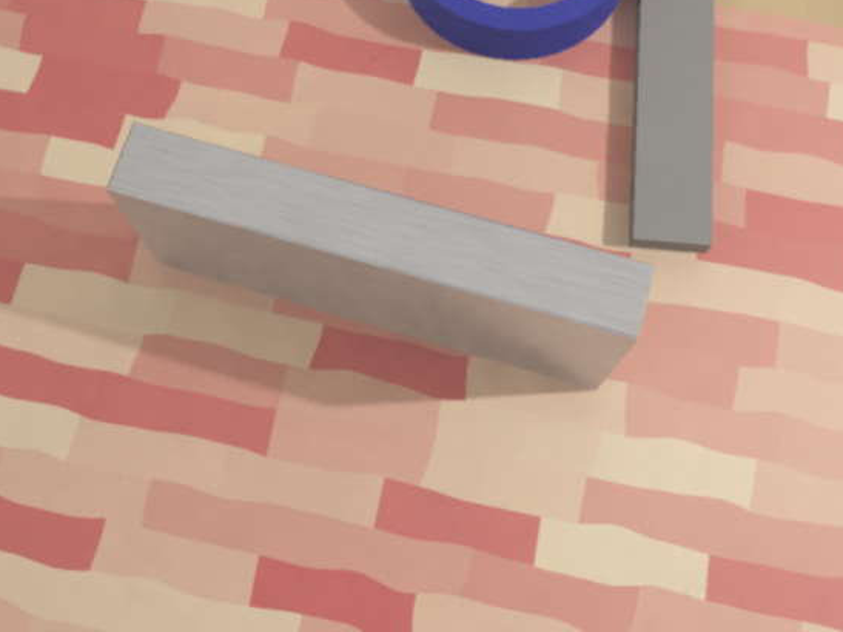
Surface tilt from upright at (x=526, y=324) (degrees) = 0
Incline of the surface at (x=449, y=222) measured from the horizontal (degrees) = 0
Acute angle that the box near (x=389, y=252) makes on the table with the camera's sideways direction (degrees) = 16
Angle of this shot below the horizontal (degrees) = 75
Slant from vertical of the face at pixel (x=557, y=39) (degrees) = 0
